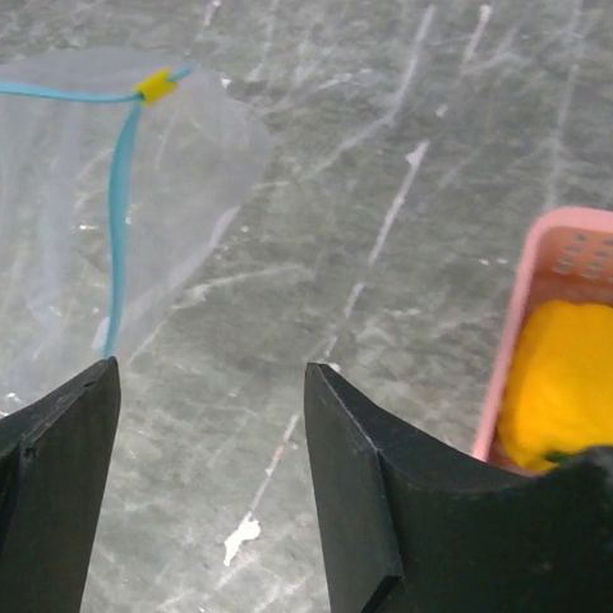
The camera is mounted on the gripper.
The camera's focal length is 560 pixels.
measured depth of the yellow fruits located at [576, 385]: 272 millimeters.
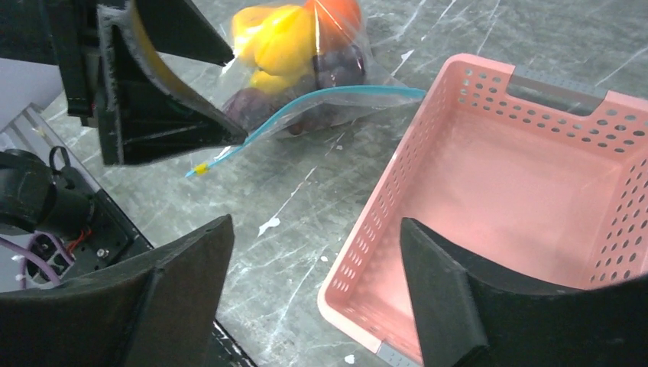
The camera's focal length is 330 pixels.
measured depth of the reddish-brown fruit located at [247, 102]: 375 millimeters.
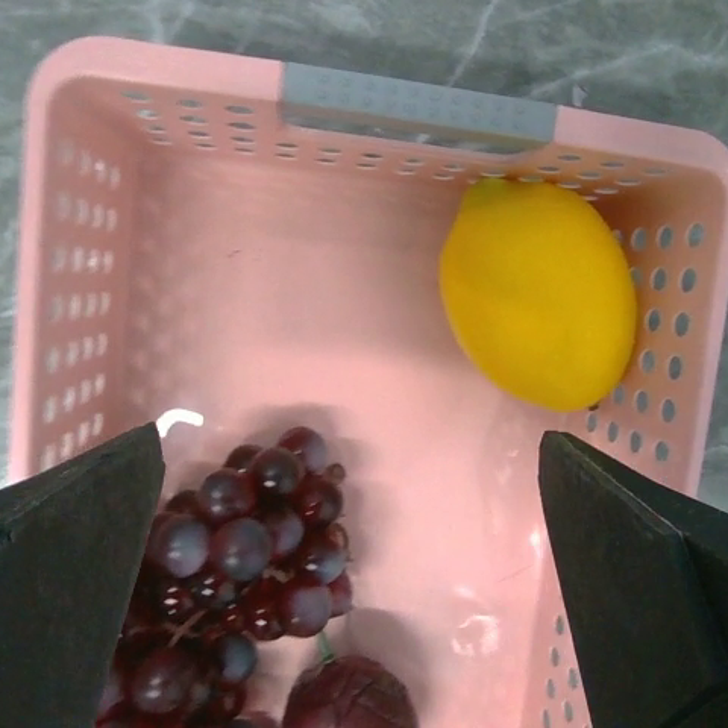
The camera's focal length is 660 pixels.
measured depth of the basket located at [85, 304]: 213 millimeters.
